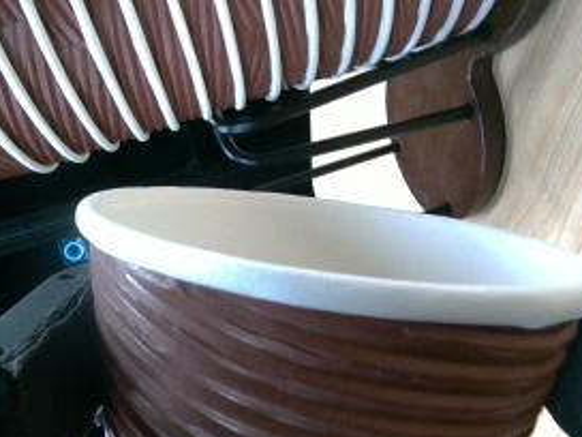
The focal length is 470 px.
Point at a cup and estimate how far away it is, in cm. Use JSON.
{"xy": [330, 363], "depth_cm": 5.2}
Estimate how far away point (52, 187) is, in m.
1.399
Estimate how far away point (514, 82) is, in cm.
20.1
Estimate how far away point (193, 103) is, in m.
0.170
